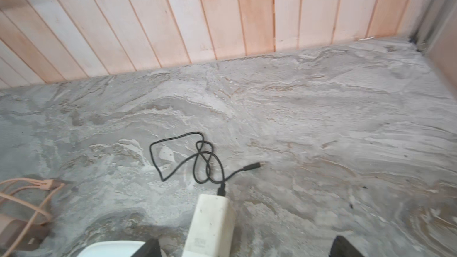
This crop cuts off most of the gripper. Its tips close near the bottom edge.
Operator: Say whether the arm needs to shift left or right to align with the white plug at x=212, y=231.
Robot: Left
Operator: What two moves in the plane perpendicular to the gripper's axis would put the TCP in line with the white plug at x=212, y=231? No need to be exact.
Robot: 2cm to the left, 6cm down
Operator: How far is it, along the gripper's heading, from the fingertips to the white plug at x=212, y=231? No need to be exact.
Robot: Approximately 6cm
